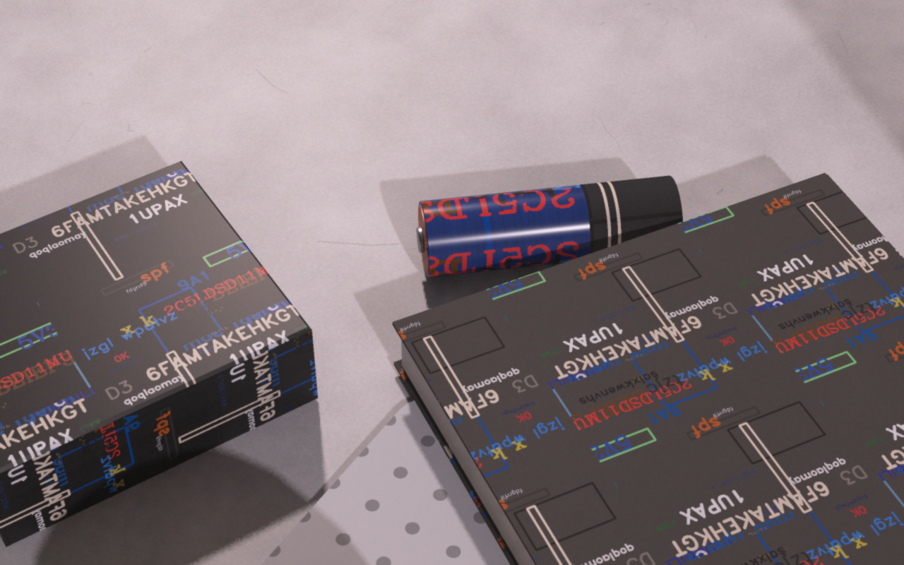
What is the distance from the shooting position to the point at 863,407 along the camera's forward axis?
40.0 centimetres

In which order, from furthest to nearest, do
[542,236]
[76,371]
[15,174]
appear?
[15,174] → [542,236] → [76,371]

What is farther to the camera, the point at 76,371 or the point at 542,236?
the point at 542,236

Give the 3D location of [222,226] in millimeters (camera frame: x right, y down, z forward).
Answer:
(-59, -15, 428)

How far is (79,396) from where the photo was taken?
390 millimetres

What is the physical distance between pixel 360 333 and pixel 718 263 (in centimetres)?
9.6

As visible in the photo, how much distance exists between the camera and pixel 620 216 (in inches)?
17.52

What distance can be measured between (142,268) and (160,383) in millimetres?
39

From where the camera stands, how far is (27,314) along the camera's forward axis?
0.407 m

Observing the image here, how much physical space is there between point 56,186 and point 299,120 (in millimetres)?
75

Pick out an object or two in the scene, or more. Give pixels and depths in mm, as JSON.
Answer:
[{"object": "battery", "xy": [541, 224], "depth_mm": 443}]

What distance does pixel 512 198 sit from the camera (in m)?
0.446

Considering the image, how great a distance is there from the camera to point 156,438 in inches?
15.69

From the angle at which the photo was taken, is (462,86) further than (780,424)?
Yes

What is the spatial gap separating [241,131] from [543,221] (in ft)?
0.348

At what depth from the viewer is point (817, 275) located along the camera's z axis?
0.430 meters

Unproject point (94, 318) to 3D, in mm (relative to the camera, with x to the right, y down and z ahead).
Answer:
(-88, 9, 406)

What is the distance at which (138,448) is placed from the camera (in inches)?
15.63
